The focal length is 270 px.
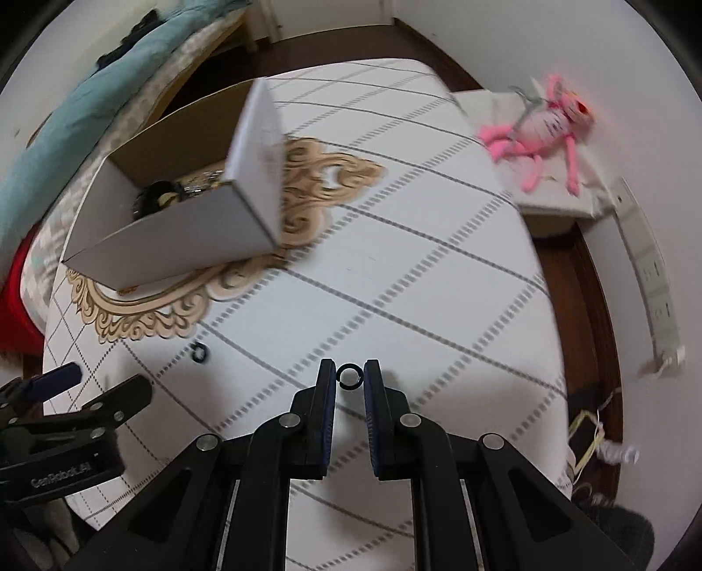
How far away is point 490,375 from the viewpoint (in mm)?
134

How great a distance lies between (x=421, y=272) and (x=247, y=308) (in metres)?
0.110

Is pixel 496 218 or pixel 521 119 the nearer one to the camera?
pixel 496 218

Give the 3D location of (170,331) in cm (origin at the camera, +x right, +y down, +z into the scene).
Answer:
(-13.0, 2.4, 16.5)

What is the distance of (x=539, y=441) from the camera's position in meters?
0.117

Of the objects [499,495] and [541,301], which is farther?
[541,301]

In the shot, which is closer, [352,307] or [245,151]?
[245,151]

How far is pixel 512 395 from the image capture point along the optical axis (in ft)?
0.422

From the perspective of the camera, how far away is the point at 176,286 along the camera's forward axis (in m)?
0.176

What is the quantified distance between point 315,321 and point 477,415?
0.354 feet

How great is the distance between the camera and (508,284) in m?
0.148

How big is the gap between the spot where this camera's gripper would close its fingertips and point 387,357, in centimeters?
2.6

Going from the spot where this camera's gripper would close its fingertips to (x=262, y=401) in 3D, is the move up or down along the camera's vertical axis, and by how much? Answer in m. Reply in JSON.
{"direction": "down", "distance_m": 0.023}

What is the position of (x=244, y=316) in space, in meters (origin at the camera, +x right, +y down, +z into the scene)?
(-0.066, 0.011, 0.162)

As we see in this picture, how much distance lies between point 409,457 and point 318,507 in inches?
4.06

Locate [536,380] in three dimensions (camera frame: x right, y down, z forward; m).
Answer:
(0.113, 0.049, 0.129)

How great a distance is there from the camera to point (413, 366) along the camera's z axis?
14.2 cm

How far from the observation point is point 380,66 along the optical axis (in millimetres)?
244

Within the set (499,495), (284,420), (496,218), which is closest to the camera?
(499,495)

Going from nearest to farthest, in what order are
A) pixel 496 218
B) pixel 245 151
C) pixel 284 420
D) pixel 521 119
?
pixel 284 420
pixel 245 151
pixel 496 218
pixel 521 119

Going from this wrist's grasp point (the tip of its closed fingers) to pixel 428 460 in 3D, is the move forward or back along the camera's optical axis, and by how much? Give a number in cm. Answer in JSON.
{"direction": "back", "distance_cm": 7.4}

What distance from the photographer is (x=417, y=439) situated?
6.5 centimetres

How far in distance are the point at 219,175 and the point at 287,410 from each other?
19.2cm

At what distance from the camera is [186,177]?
0.210m

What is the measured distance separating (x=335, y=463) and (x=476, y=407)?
0.084 metres

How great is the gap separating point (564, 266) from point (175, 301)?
842 mm

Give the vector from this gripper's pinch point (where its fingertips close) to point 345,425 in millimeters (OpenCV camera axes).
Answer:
(-3, 32, 7)
